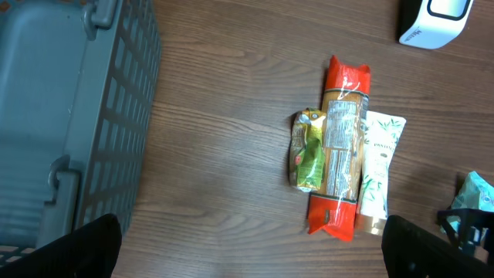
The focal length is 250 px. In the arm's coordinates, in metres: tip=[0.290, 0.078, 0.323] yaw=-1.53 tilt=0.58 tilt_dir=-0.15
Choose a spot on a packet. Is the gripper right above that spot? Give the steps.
Packet: pixel (307, 157)
Spot straight below the gripper: (222, 181)
Offset right in the picture: about 0.130 m
Offset up in the picture: about 0.039 m
Picture right, in the arm's axes = (cos(yaw), sin(yaw)) = (cos(-1.53), sin(-1.53)) = (0.041, -0.999)
Picture up, in the arm's axes = (-sin(yaw), cos(yaw)) = (0.999, 0.041)
Move = offset right * picture right + offset up * picture up = 0.130 * (0.041, -0.999) + 0.039 * (0.999, 0.041) = (0.044, -0.128) m
Target = tip + move = (0.290, 0.078) + (0.044, -0.128) = (0.334, -0.050) m
Length of the move = sqrt(0.044^2 + (-0.128)^2) = 0.135 m
Lined up (within 0.02 m)? 0.135 >= 0.02, so no
